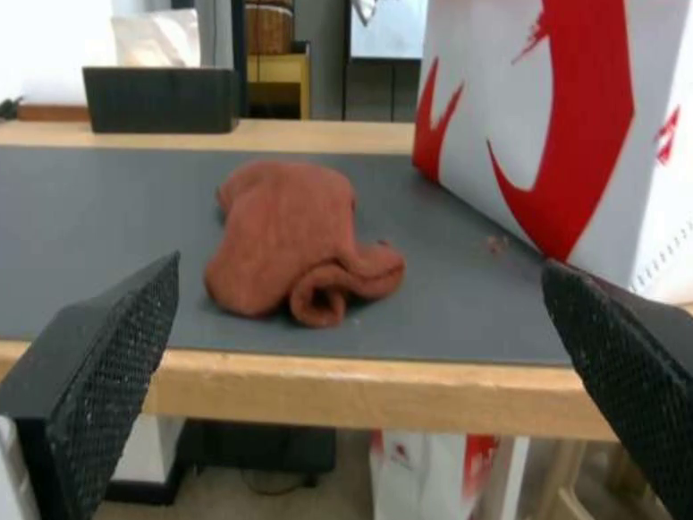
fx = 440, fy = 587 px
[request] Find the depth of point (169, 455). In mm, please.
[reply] 1109 mm
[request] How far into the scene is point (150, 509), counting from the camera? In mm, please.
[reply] 1084 mm
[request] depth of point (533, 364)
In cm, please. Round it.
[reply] 22 cm
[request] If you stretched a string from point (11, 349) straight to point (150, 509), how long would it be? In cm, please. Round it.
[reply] 103 cm
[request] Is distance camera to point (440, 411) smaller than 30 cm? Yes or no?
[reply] Yes
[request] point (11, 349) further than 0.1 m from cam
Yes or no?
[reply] Yes
